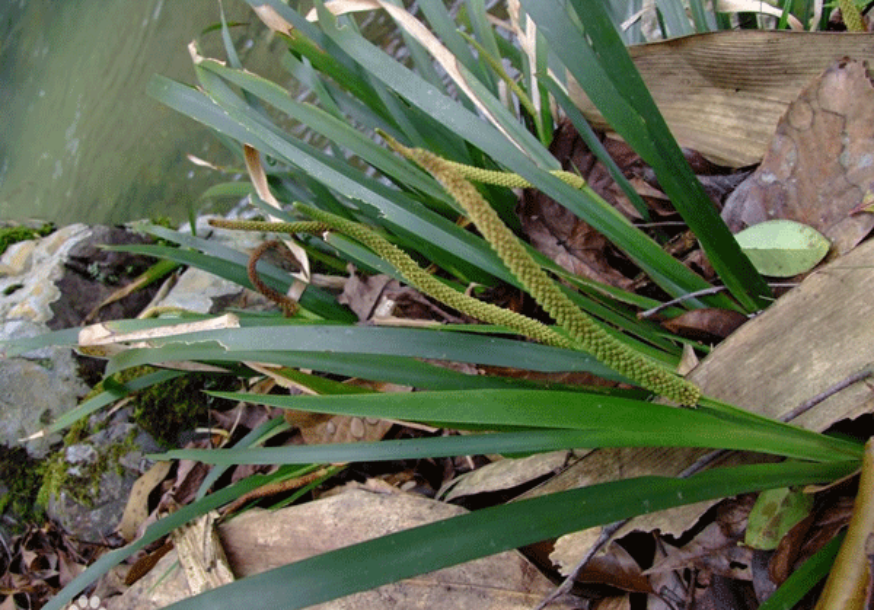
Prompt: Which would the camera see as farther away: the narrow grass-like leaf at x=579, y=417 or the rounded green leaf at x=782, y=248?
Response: the rounded green leaf

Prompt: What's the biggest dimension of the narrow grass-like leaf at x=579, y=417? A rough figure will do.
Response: around 229 millimeters

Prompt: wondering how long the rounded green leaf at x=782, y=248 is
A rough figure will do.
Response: around 39 millimeters

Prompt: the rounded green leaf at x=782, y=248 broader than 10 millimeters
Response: yes

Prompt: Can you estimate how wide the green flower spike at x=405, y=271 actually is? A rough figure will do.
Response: around 8 millimeters

